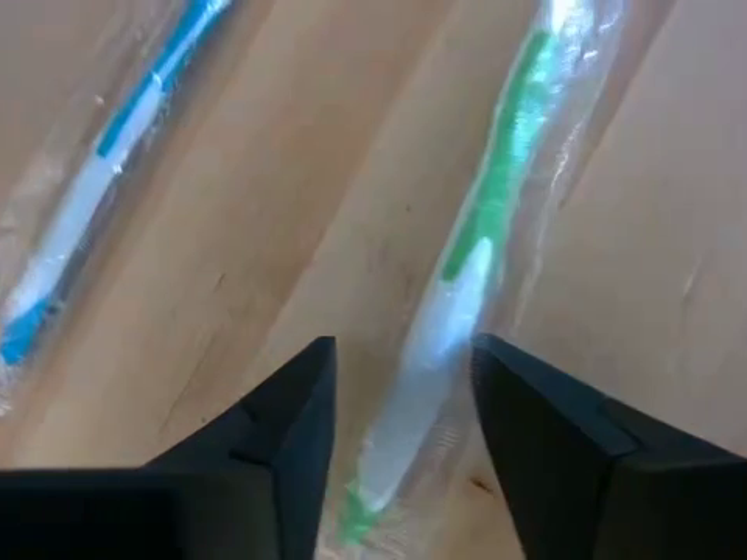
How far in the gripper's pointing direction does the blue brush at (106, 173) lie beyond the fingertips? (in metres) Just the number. 0.038
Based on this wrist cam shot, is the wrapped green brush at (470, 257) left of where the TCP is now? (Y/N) N
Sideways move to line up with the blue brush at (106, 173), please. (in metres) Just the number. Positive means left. +0.079
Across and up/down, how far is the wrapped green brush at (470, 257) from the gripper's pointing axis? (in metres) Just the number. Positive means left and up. (-0.012, +0.020)
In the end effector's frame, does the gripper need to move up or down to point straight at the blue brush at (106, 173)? up
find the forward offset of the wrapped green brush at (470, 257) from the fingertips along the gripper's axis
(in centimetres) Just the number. 1.0
